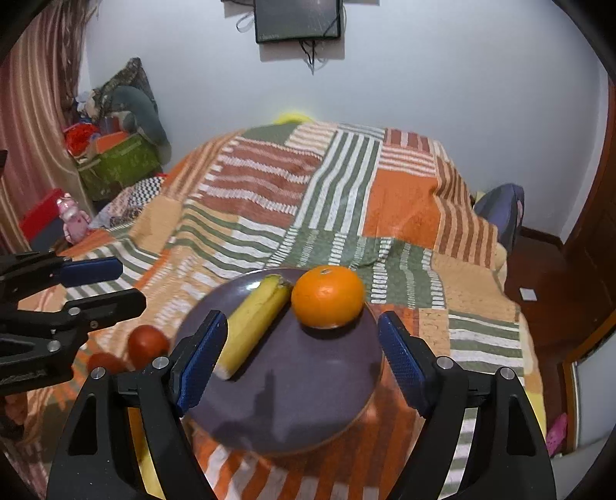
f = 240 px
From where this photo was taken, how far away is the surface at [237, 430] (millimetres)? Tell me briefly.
140 millimeters or so.
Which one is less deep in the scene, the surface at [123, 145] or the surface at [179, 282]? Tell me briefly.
It's the surface at [179, 282].
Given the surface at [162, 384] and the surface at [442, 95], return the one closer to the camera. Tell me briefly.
The closer one is the surface at [162, 384].
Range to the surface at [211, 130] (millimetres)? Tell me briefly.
It's 1206 millimeters away.
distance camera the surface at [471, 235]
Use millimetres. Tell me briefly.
Looks like 301 millimeters.
